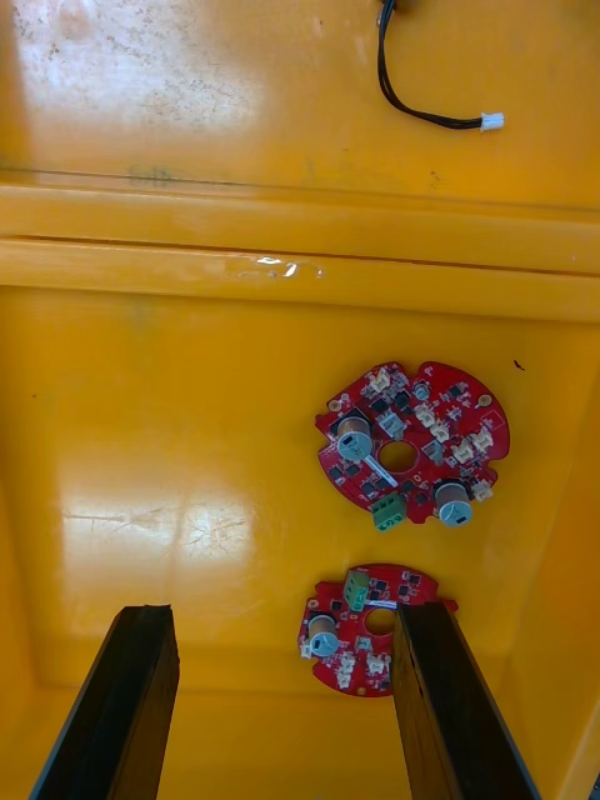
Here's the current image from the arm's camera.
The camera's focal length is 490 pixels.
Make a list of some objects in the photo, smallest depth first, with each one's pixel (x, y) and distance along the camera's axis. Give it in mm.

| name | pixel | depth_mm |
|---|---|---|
| red circuit board | [455, 425] | 233 |
| red circuit board | [360, 664] | 289 |

